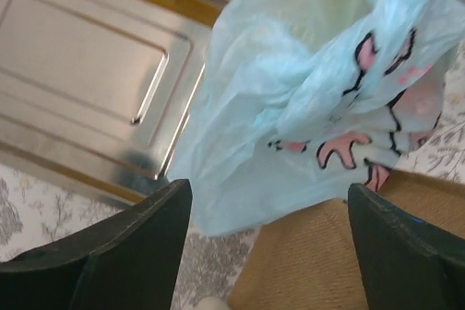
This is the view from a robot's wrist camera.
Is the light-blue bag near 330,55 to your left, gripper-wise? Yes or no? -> No
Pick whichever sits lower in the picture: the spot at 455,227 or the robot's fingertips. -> The spot at 455,227 is lower in the picture.
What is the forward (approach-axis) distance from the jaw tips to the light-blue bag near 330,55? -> 6.4 cm from the fingertips.
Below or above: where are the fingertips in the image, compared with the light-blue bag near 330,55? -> The fingertips appear below the light-blue bag near 330,55 in the image.
